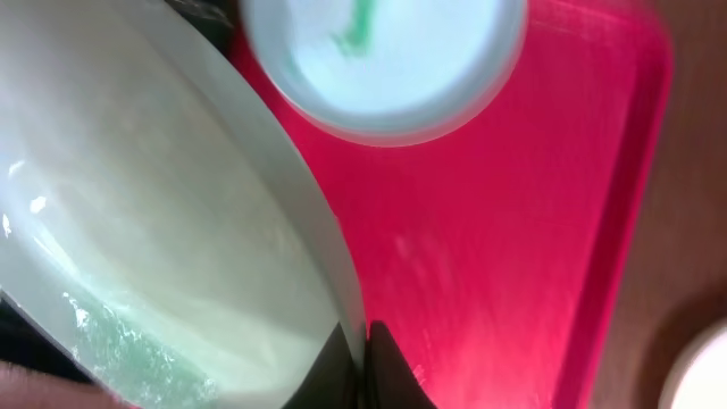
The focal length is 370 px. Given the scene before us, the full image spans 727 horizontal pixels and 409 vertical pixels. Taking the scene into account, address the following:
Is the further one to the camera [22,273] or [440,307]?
[440,307]

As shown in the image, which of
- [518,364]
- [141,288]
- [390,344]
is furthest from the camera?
[518,364]

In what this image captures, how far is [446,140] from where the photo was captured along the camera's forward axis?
26.8cm

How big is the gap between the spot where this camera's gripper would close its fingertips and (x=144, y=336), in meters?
0.09

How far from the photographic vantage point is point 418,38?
26.4cm

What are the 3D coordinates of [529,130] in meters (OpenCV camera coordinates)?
(0.125, -0.054, 0.269)

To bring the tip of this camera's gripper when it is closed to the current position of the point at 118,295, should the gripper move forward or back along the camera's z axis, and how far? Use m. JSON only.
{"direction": "forward", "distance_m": 0.033}

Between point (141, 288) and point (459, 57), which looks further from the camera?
point (459, 57)

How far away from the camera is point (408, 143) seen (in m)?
0.27

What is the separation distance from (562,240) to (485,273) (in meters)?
0.06

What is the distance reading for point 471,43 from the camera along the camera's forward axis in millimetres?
264

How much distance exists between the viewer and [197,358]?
130 millimetres

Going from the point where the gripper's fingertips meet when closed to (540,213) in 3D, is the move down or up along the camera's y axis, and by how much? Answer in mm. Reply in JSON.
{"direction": "up", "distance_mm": 28}

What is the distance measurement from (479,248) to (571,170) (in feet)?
0.29

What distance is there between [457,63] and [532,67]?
58 millimetres

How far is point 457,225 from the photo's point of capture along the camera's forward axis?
26.6cm

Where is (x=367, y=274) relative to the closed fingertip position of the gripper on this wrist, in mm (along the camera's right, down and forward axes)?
(5, 16, 170)

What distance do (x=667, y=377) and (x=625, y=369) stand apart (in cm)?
3.1

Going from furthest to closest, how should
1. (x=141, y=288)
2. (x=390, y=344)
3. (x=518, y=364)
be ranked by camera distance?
(x=518, y=364)
(x=141, y=288)
(x=390, y=344)

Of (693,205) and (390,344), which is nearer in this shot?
(390,344)

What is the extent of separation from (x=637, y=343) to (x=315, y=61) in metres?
0.31

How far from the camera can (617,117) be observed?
27.1 cm

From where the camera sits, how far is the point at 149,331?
0.13 m

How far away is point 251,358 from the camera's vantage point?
12.1 centimetres

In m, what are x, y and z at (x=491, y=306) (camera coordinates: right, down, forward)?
(0.094, 0.074, 0.264)

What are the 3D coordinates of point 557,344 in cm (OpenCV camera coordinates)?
(14.2, 10.2, 26.3)

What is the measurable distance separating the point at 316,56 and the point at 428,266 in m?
0.17
